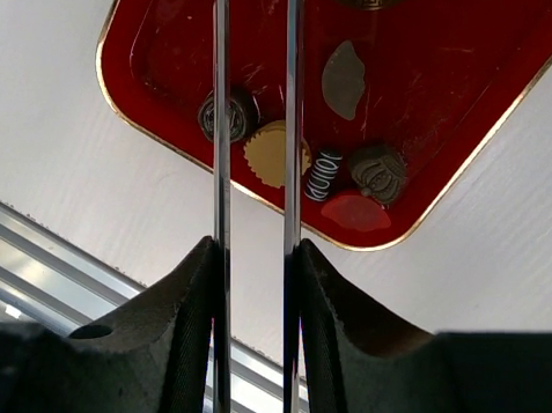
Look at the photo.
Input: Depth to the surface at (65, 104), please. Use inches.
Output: 9.1
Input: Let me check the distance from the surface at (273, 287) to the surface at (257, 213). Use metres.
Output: 0.046
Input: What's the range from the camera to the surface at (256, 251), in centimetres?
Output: 25.1
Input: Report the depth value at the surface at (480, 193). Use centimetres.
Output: 22.1
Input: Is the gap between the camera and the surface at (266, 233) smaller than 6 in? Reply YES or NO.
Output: NO
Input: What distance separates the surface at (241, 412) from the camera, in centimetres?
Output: 30.1
